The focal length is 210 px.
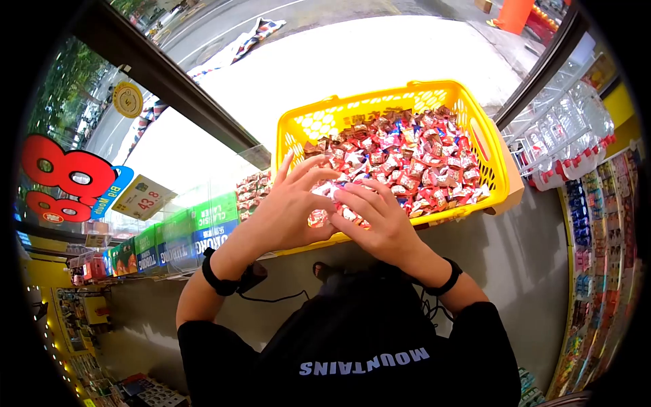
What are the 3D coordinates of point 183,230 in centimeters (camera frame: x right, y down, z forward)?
(-64.9, 8.3, 72.9)

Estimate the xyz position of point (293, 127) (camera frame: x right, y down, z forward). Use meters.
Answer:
(-0.095, -0.203, 0.467)

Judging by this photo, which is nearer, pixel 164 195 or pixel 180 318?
pixel 180 318

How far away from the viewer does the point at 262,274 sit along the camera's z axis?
1.030 ft

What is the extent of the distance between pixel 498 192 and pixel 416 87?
0.29 m

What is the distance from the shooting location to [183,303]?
24.9 cm

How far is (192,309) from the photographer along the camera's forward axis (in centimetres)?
24.5

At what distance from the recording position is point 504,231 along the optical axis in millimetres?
1479

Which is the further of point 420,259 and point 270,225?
point 420,259

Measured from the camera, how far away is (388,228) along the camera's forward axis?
0.26 meters

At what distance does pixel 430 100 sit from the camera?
43.0 cm

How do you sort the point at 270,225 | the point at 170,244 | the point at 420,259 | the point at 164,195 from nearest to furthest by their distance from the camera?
1. the point at 270,225
2. the point at 420,259
3. the point at 164,195
4. the point at 170,244

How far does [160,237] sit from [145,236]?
0.21 m

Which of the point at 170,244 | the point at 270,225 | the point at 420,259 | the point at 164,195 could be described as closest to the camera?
the point at 270,225

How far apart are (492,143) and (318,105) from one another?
15.54 inches

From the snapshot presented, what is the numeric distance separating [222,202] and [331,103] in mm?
546

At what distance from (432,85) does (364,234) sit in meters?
0.40

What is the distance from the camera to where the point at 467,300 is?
1.020 feet

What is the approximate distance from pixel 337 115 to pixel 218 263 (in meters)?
0.41

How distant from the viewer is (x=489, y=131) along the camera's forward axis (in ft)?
1.09

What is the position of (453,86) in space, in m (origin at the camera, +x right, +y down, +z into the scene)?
(0.286, -0.299, 0.369)

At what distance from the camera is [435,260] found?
305 mm
